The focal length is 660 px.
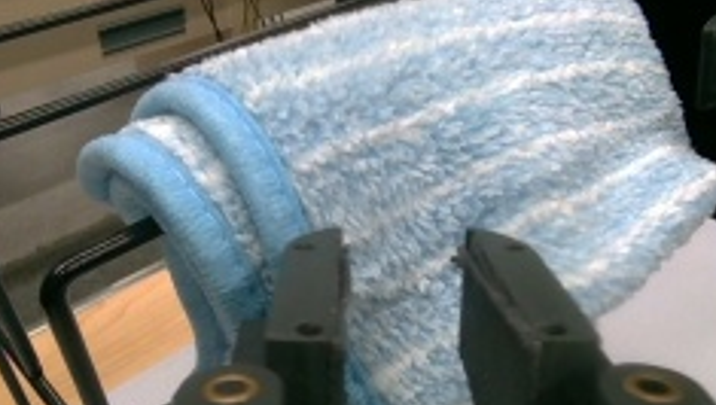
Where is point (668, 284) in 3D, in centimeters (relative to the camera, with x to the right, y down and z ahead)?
(23.7, 6.3, 50.9)

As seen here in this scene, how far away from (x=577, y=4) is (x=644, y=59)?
1.9 centimetres

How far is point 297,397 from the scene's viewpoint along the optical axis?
0.223ft

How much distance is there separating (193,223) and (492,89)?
0.065 meters

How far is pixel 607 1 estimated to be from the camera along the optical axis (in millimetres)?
156

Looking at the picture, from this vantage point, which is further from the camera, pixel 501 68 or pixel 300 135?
pixel 501 68

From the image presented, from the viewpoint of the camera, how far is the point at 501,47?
13.6cm

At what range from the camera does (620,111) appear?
0.459 ft

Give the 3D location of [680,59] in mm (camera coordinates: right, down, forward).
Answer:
(590, -260, 1247)

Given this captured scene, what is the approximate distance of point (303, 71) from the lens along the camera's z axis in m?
0.117

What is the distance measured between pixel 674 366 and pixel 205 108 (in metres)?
0.429

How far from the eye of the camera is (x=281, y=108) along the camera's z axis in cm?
11.0

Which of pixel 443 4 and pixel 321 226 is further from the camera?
pixel 443 4

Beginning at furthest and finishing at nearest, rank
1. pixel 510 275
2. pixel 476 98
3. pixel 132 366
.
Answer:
pixel 132 366
pixel 476 98
pixel 510 275

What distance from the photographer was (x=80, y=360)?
11.6 cm

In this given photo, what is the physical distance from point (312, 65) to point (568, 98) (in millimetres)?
53

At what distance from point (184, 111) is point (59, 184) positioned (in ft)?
5.478

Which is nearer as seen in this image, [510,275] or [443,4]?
[510,275]

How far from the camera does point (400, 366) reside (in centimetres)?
10.4

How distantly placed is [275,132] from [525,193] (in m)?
0.047

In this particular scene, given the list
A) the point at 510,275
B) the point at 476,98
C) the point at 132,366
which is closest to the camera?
the point at 510,275

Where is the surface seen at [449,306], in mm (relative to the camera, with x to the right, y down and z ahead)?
(15, 17, 108)

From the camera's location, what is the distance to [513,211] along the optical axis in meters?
0.120
